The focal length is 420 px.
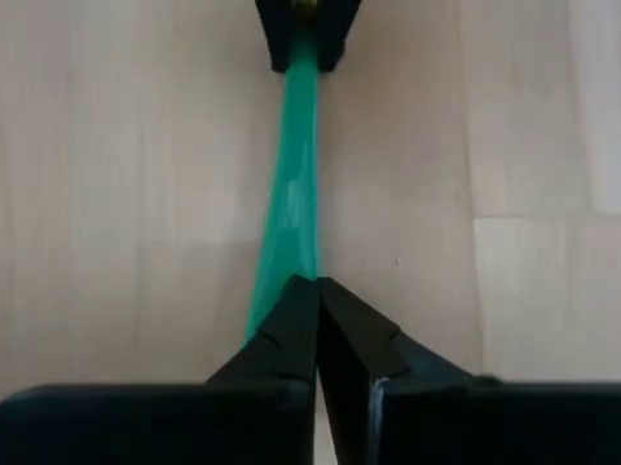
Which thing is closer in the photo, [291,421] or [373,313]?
[291,421]

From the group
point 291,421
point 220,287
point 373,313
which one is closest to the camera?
point 291,421

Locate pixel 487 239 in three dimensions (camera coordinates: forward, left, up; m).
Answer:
(0.128, -0.051, -0.002)

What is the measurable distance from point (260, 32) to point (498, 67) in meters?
0.075

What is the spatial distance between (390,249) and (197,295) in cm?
5.8

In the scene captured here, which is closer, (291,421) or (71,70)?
(291,421)

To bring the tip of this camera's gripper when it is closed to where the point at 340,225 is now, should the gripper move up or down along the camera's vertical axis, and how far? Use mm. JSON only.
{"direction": "up", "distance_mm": 21}

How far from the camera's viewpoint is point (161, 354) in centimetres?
11.9

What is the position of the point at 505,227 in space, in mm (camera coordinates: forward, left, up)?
(129, -57, 1)

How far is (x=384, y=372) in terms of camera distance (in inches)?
2.51

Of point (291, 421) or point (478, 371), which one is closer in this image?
point (291, 421)

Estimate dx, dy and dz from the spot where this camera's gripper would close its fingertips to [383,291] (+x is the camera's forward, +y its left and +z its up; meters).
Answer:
(0.015, -0.019, 0.002)

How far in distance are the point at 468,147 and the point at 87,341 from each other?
0.416 ft

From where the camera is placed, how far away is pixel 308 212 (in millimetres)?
117

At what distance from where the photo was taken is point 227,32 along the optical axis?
132 millimetres

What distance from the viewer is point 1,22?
0.129 meters

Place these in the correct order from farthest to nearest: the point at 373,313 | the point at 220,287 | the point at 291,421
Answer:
the point at 220,287 → the point at 373,313 → the point at 291,421

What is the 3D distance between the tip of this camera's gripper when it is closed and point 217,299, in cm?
3.1

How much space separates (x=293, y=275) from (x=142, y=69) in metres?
0.082

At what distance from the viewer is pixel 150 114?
128 mm

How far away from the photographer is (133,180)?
12.5 cm

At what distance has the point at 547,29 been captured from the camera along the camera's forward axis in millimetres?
137

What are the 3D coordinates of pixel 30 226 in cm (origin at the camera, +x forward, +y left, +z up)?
(12.1, 8.5, 0.2)

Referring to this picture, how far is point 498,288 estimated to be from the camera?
0.127 m

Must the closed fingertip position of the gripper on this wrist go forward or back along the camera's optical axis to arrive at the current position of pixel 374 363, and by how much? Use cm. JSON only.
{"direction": "back", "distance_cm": 4.3}

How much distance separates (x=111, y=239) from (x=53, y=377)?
43mm

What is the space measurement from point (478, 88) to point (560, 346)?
0.079 metres
